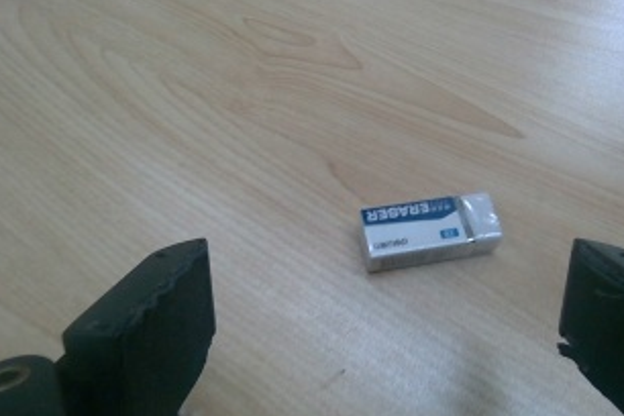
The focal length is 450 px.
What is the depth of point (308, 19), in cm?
20.2
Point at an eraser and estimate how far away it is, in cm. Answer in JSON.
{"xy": [429, 231], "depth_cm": 13.8}
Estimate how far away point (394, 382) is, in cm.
12.8
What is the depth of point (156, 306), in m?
0.071
